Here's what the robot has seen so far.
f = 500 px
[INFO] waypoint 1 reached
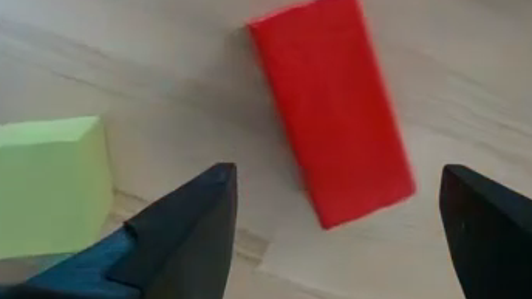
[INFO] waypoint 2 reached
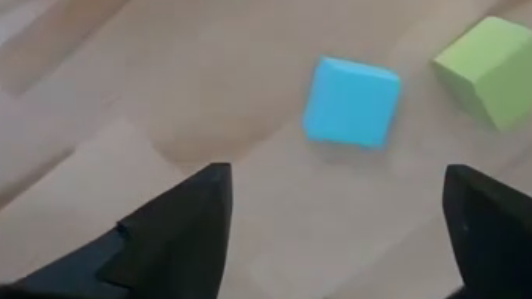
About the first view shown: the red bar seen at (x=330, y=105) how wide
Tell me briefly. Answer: 0.028 metres or so.
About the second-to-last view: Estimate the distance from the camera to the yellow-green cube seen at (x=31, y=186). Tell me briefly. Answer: Maybe 0.121 metres.
